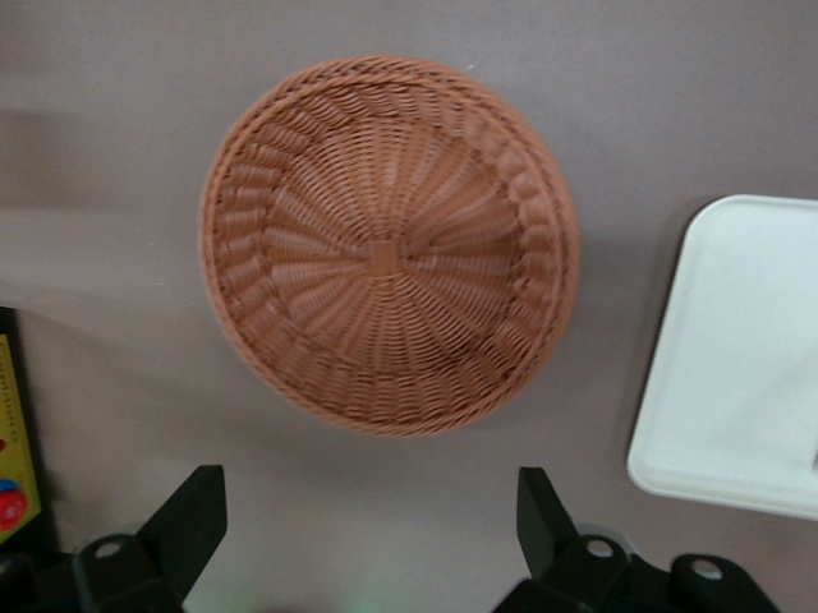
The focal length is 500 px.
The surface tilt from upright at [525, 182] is 25°.
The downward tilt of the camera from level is 69°.
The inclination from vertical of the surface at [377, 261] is 89°.
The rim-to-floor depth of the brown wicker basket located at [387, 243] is 2 in.
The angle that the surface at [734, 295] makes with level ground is 1°.
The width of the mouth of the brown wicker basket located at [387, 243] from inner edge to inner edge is 11 in.
